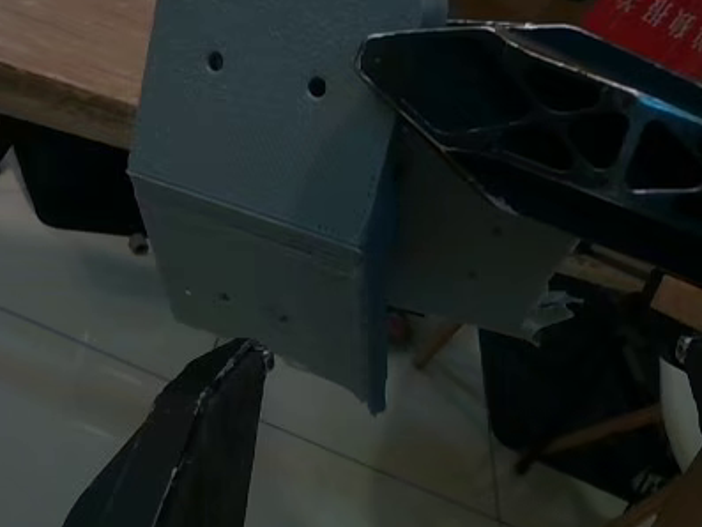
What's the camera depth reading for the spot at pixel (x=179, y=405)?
about 8.6cm
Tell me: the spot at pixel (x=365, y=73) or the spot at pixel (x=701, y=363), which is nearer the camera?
the spot at pixel (x=701, y=363)
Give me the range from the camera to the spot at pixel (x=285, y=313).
about 16.8cm
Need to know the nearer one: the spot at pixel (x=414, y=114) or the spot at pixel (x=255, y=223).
the spot at pixel (x=414, y=114)
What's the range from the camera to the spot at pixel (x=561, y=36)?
about 11.2cm
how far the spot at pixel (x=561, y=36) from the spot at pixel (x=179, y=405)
about 8.0cm
